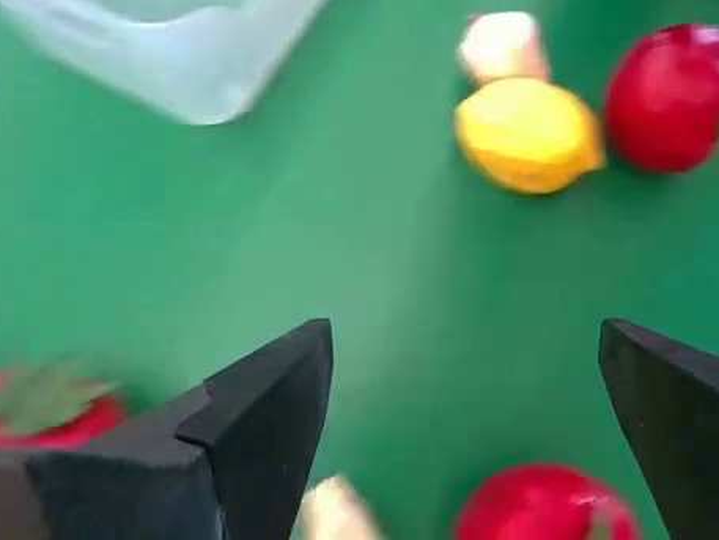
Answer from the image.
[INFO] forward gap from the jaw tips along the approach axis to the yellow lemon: 0.146 m.
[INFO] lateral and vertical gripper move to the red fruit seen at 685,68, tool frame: 0.108 m right and 0.060 m up.
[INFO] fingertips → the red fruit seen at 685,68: 0.192 m.
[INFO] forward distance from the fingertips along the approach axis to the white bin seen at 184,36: 0.114 m.
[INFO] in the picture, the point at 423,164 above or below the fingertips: Above.
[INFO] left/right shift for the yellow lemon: 0.038 m right.
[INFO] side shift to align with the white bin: 0.101 m left.
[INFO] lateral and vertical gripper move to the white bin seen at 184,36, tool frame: 0.101 m left and 0.070 m up.
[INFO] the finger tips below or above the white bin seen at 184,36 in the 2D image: Below.
